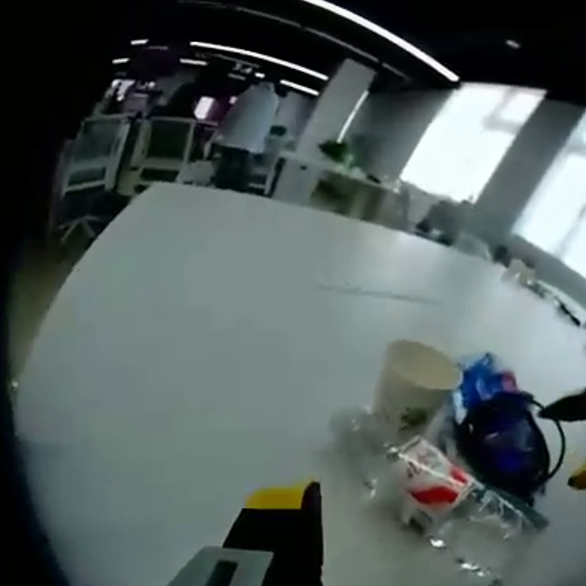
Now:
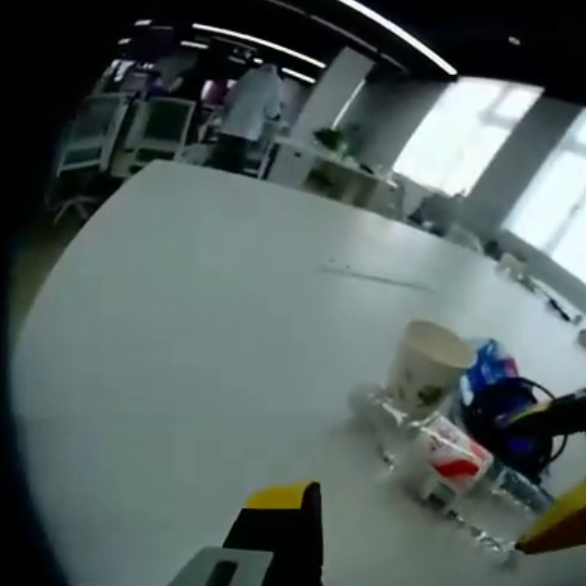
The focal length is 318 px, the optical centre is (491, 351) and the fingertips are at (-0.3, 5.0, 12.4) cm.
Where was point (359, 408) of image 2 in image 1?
[341, 433]
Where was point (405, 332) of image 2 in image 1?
[389, 355]
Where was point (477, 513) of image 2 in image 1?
[460, 537]
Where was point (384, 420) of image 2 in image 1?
[365, 446]
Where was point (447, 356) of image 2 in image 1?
[431, 379]
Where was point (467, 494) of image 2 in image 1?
[447, 518]
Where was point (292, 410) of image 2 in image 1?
[278, 432]
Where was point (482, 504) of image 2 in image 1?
[465, 528]
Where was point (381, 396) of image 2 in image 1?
[363, 422]
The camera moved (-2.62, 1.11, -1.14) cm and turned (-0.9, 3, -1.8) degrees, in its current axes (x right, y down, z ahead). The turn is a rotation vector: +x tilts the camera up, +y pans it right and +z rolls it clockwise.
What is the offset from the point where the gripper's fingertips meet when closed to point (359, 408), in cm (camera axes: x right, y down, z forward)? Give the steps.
In image 1: (341, 433)
Lens distortion: too large to triangulate
Depth ~ 22.3 cm
Right of the camera ~ -10.0 cm
Down from the camera ~ 4.4 cm
From the fingertips = (right, down, depth) - fingertips = (-10.0, 4.4, 22.3) - (-0.3, 5.0, 12.4) = (-9.7, -0.6, 9.9) cm
Between the fingers? no
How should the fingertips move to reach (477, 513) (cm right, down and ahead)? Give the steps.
In image 1: (460, 537)
Lens distortion: too large to triangulate
Depth ~ 20.3 cm
Right of the camera ~ -1.0 cm
Down from the camera ~ 11.4 cm
From the fingertips = (right, down, depth) - fingertips = (-1.0, 11.4, 20.3) - (-0.3, 5.0, 12.4) = (-0.7, 6.4, 7.9) cm
Between the fingers? no
